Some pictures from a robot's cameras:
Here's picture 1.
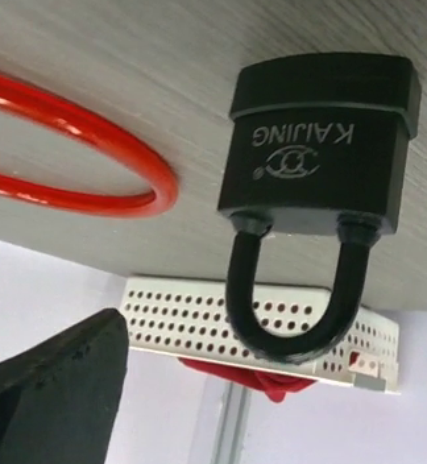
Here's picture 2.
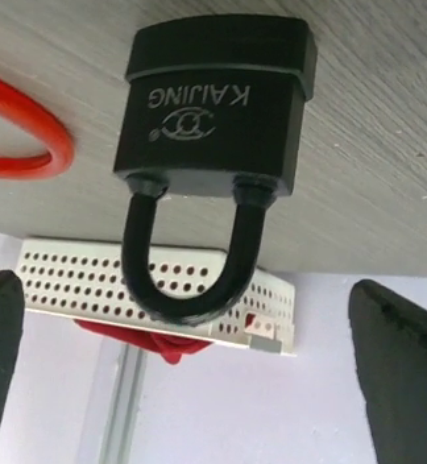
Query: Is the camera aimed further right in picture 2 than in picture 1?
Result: yes
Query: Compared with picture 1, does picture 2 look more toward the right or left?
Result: right
